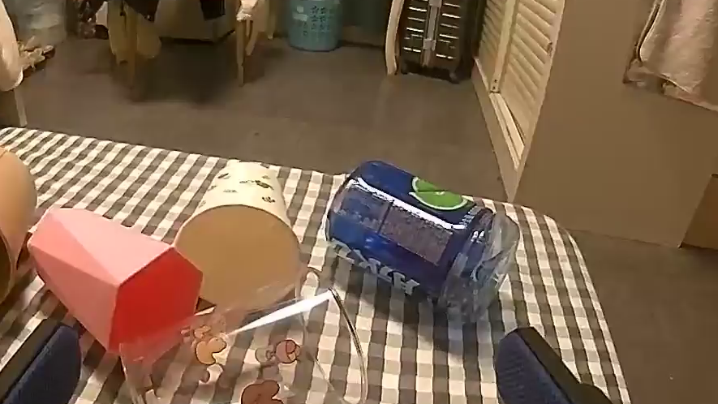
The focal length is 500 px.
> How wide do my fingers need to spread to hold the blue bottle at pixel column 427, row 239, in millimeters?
63 mm
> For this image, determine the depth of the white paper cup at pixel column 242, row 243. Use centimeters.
27.2 cm
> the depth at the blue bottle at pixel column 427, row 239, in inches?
10.8 in
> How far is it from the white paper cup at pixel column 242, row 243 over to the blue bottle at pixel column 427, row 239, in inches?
4.1 in
